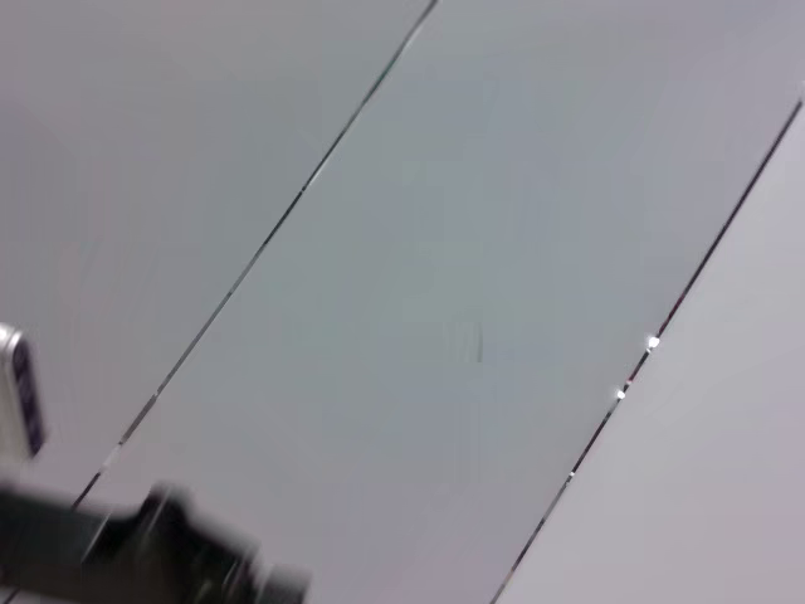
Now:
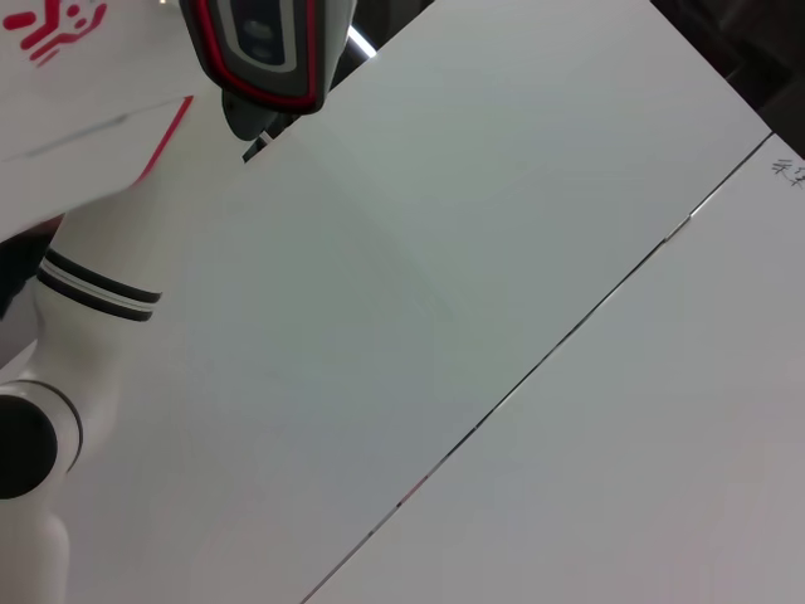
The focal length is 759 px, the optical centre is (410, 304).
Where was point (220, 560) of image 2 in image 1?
[94, 288]
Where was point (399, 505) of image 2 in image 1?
[297, 192]
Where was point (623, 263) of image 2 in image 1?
out of view
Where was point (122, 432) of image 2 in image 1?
out of view
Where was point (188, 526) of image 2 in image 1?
[40, 256]
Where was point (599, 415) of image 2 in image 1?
[501, 61]
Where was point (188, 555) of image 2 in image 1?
[50, 289]
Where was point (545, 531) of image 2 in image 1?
[460, 196]
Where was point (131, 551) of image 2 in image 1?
out of view
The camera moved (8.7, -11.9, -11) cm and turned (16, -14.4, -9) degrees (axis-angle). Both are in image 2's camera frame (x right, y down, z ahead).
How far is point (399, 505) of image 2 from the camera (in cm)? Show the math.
Same point in image 1: (297, 192)
Lens distortion: small
With the camera's turn undone = (297, 192) rotated by (-16, 14.4, 9) degrees = (491, 405)
Disparity in y = 405 - 505 = -100 px
Pixels from centre = 405 - 304 = 101 px
Depth = (focal length × move down - pixels from centre × move ahead) / disparity = (759 × (-11.9) - 101 × (-11)) / (-100) = (-9032.1 - (-1111)) / (-100) = -7921.1 / (-100) = 79.2 cm
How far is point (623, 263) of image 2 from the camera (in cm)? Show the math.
Same point in image 1: out of view, so can't triangulate
Depth ≈ 87.7 cm
